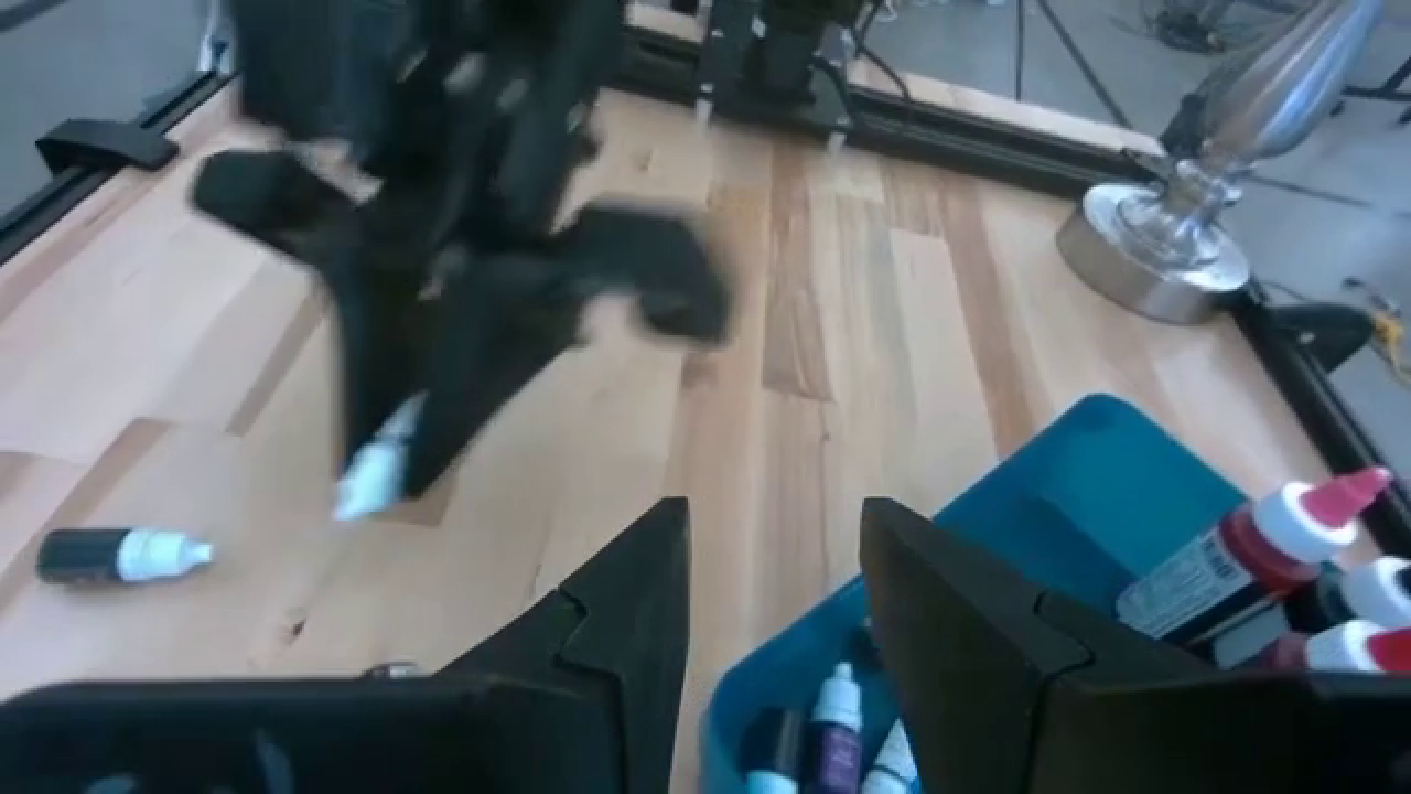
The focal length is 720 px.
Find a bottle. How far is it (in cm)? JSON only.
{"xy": [1257, 554], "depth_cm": 26.7}
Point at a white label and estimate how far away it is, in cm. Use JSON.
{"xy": [1198, 576], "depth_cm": 28.7}
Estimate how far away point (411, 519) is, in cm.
28.9
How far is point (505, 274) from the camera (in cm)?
20.9
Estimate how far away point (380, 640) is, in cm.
25.6
